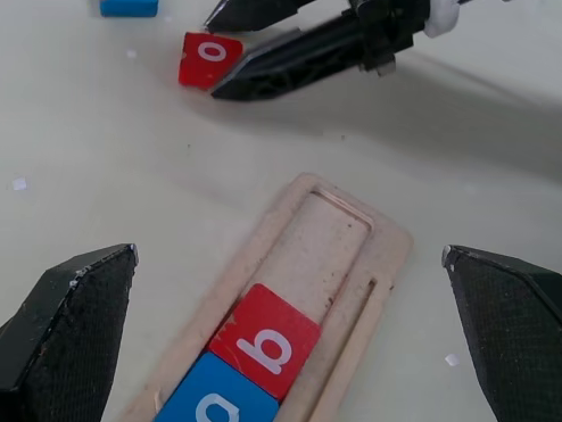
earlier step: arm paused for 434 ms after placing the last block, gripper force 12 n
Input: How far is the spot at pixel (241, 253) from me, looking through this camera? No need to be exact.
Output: around 0.18 m
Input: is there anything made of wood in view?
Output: yes, there's a wooden holder on the surface.
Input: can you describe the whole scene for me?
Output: a light-coloured surface has a wooden tray on it holding a red block and a blue block with white letters. near the top, a black gripper is at another red block, and part of a blue block shows at the top edge. two dark gripper fingers also poke in from the left and right sides.
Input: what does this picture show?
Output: it shows lettered blocks and a wooden holder on a pale surface, with dark gripper fingers in view.
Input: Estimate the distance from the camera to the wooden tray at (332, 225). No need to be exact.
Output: around 0.20 m
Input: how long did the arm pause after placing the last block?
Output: 434 ms
